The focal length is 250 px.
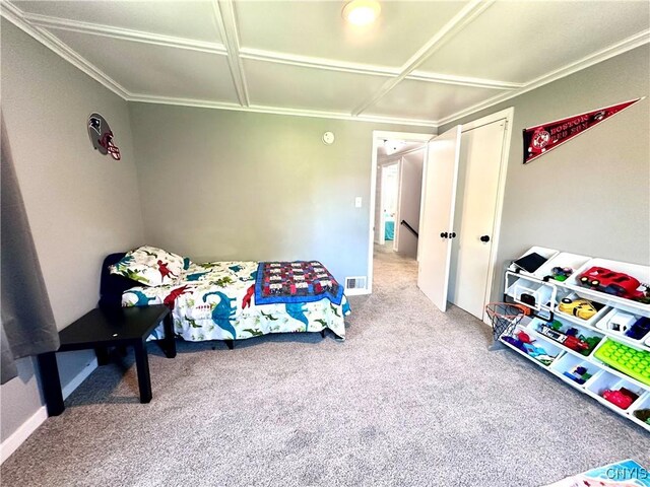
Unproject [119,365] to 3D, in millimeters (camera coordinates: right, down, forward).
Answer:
(-1634, 972, 2016)

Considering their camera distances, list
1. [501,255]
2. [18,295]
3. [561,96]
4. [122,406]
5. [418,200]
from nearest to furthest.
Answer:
1. [18,295]
2. [122,406]
3. [561,96]
4. [501,255]
5. [418,200]

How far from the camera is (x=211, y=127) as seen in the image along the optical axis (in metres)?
2.83

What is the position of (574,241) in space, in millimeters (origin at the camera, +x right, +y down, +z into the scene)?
(1919, -12, 1952)

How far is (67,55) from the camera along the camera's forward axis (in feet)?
5.84

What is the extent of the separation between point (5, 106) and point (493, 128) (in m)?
3.67

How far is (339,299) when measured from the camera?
2.34 metres

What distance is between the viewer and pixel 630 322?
1.60m

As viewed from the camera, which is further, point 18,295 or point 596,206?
point 596,206

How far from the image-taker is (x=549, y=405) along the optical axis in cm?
168

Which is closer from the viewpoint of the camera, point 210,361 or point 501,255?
point 210,361

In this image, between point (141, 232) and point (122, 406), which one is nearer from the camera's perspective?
point (122, 406)

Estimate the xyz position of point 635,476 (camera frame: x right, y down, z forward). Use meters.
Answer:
(1.51, 1.13, 1.23)

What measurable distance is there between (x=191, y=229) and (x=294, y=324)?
171 cm

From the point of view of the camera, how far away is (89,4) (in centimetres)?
136

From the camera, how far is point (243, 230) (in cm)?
312

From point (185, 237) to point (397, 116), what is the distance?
2.98 m

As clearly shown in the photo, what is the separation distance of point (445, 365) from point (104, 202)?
3.18m

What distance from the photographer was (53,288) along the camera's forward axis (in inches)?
64.2

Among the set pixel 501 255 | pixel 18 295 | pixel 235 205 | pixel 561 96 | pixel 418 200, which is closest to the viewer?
pixel 18 295

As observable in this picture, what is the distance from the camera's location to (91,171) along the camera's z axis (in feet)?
6.68

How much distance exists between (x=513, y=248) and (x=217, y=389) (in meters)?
2.82

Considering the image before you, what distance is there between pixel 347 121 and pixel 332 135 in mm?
268
